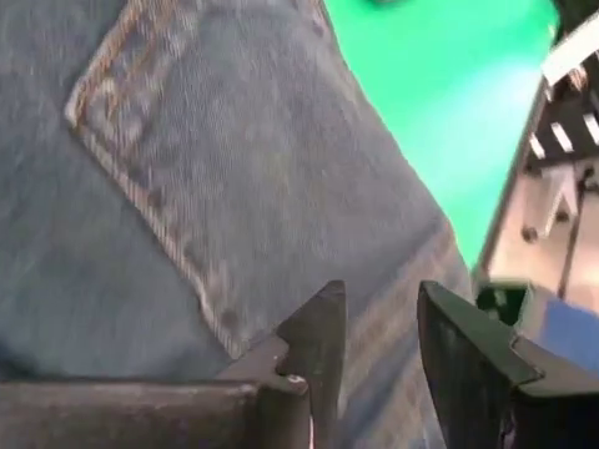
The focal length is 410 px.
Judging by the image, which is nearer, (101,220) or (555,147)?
(101,220)

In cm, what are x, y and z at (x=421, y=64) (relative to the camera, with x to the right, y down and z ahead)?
(9.9, -13.0, 32.0)

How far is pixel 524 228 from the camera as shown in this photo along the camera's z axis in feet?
6.29

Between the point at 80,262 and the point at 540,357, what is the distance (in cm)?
11.8

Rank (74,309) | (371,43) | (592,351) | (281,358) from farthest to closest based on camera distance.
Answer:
1. (592,351)
2. (371,43)
3. (74,309)
4. (281,358)

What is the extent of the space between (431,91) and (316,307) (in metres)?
0.29

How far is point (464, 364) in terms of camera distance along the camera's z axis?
0.07 m

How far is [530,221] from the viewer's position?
1.91 metres

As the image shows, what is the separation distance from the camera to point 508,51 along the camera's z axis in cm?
40.0

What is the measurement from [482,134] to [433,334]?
321 millimetres

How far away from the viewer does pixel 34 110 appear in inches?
4.48

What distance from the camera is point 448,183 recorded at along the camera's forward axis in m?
0.32

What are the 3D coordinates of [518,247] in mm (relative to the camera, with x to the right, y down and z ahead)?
(1081, 114, 1907)

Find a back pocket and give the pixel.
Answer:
[180,187]

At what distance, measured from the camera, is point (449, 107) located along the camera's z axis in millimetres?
333

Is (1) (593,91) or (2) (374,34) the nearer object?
(2) (374,34)

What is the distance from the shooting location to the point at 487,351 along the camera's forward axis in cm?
6.4

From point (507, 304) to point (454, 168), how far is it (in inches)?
4.64
